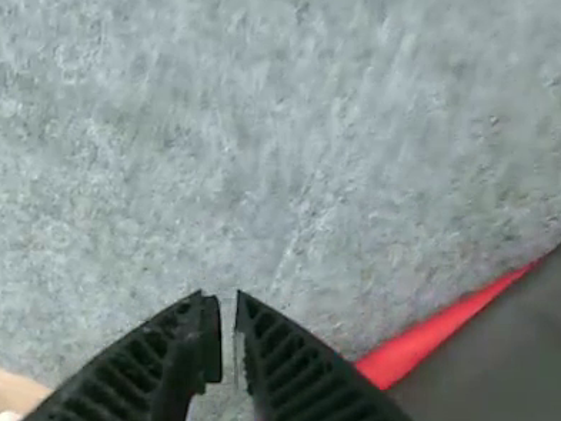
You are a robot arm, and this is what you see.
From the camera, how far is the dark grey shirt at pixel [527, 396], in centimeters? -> 22.8 centimeters
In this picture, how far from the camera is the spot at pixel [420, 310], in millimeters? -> 252 millimeters
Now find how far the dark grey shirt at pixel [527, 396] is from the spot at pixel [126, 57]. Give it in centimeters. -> 17.8 centimeters
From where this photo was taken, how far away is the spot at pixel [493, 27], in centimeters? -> 22.4 centimeters
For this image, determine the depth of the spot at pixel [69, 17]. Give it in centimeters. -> 20.7 centimeters
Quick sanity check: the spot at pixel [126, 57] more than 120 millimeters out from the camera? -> yep
